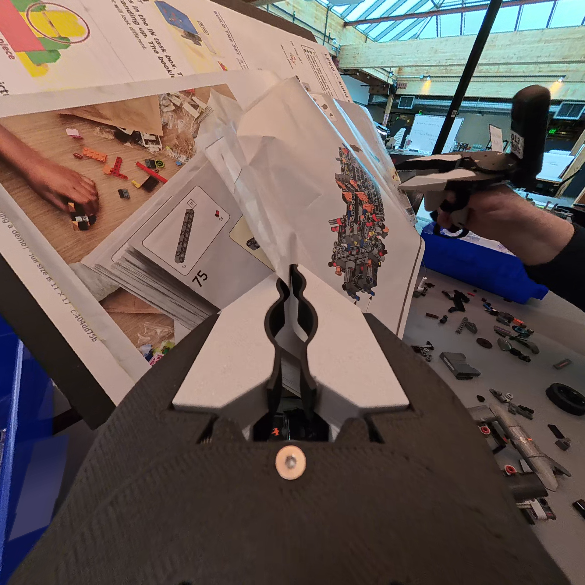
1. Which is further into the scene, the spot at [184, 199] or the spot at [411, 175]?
the spot at [411, 175]
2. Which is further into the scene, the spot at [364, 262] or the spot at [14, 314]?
the spot at [364, 262]
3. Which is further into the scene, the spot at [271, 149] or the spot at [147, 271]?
the spot at [271, 149]
